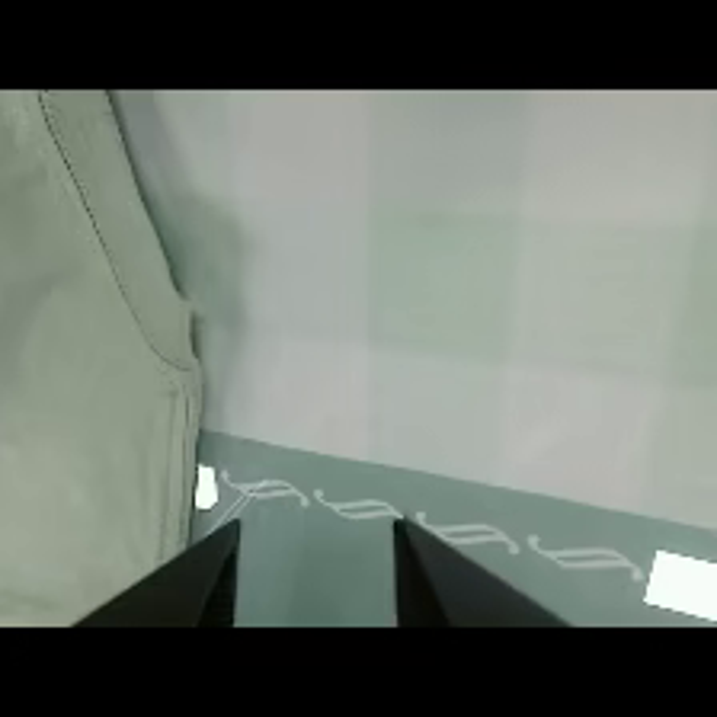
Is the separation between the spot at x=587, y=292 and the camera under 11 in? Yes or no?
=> Yes
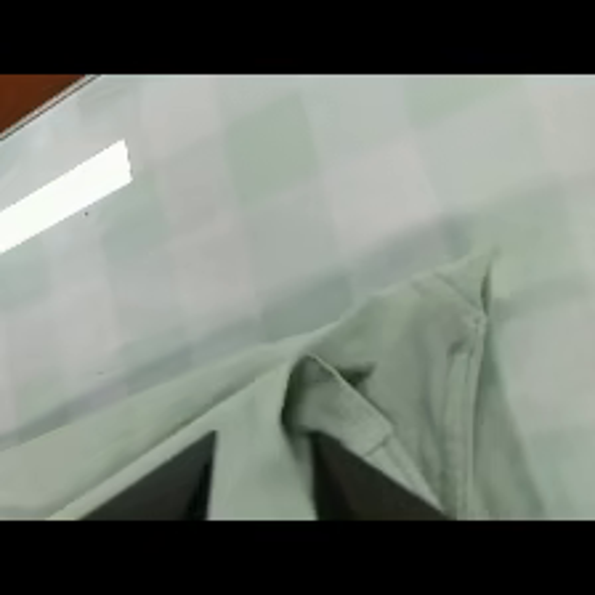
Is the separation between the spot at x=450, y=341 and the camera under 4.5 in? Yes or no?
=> No
